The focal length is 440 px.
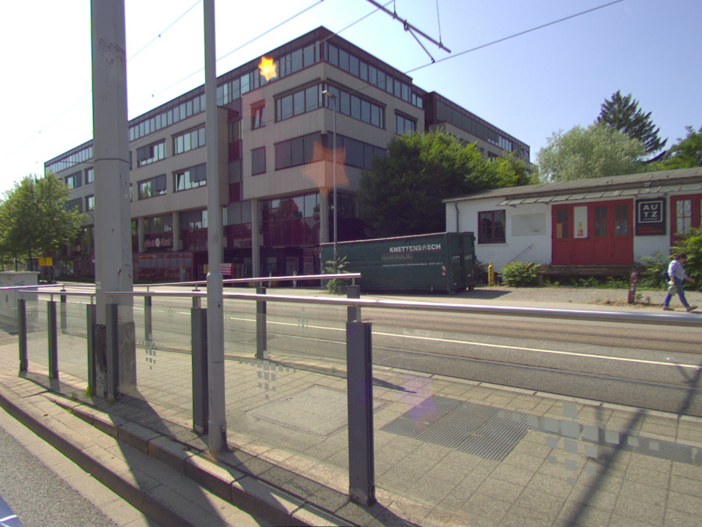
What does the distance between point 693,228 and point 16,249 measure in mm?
63224

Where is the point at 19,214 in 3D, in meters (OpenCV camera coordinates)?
(-36.88, -5.27, 46.13)

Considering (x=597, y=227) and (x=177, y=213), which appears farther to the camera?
(x=177, y=213)

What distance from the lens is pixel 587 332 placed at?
8.74 m

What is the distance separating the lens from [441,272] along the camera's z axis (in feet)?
59.7

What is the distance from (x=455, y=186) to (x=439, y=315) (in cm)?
1573

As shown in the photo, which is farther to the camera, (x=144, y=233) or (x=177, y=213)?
(x=144, y=233)

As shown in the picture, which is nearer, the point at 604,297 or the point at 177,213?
the point at 604,297

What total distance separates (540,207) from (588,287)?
428 cm

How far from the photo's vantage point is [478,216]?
22.7m

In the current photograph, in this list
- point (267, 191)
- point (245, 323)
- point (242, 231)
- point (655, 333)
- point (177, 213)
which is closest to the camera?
point (655, 333)

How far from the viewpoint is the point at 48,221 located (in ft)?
153

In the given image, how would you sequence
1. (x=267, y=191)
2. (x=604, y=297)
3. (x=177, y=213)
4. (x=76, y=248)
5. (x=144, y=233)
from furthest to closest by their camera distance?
(x=76, y=248)
(x=144, y=233)
(x=177, y=213)
(x=267, y=191)
(x=604, y=297)

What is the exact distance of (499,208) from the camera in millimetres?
22041

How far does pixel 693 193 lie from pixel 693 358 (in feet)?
48.0

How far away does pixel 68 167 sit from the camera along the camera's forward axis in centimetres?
6365

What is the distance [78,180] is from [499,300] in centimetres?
5956

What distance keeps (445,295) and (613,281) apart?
23.1 ft

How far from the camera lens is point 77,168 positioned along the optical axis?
56.9 meters

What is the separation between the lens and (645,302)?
14075 mm

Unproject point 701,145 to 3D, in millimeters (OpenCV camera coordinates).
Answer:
(24809, -8160, 33011)

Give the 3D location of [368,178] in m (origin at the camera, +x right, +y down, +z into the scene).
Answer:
(1.02, -4.95, 26.59)

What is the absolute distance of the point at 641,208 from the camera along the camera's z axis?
18582mm
